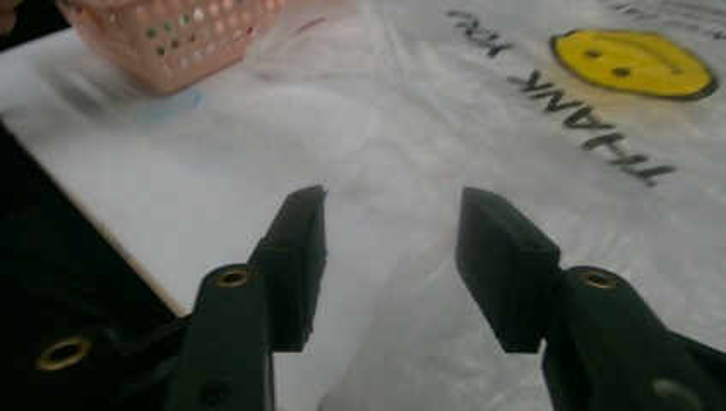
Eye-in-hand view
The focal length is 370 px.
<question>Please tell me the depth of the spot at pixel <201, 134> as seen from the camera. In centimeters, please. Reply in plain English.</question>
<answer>From the lens, the spot at pixel <201, 134> is about 28.8 cm away.</answer>
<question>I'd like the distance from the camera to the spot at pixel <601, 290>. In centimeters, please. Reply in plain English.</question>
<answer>In camera coordinates, the spot at pixel <601, 290> has a depth of 6.5 cm.</answer>
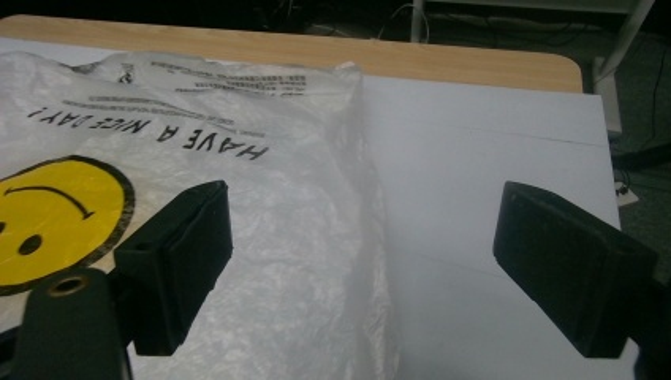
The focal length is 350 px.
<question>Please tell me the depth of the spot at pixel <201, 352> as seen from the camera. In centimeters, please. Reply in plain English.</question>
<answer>From the lens, the spot at pixel <201, 352> is about 13.9 cm away.</answer>
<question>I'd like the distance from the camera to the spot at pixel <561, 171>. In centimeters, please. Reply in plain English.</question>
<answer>In camera coordinates, the spot at pixel <561, 171> has a depth of 19.0 cm.</answer>
